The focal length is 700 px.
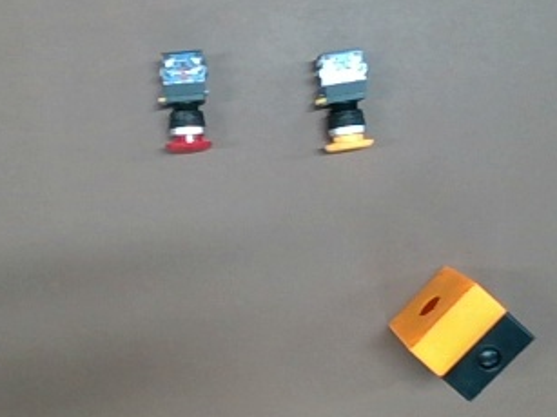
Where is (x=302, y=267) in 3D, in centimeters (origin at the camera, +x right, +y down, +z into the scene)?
(1.9, 5.1, 61.0)

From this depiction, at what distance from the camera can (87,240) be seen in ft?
1.944

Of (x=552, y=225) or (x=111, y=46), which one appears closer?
(x=111, y=46)

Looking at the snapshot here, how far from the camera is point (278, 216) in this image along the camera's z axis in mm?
603

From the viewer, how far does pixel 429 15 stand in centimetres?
59.4

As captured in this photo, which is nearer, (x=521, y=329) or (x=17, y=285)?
(x=521, y=329)

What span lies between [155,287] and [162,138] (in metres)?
0.128

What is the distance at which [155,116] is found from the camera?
23.06 inches

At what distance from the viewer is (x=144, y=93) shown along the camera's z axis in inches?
22.95

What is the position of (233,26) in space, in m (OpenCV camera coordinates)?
(-0.039, -0.148, 0.583)

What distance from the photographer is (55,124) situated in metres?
0.579

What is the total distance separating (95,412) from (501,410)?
362 mm

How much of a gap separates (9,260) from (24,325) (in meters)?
0.060

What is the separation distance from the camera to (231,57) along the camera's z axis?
58.5 cm

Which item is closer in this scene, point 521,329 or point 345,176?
point 521,329

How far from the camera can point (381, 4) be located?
590 mm

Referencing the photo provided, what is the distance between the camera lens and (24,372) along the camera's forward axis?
0.601 m

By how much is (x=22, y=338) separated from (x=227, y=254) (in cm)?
19.8

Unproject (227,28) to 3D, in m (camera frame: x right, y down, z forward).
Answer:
(-0.043, -0.147, 0.583)

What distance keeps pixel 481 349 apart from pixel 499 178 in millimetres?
148

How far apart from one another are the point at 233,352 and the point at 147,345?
0.076 metres
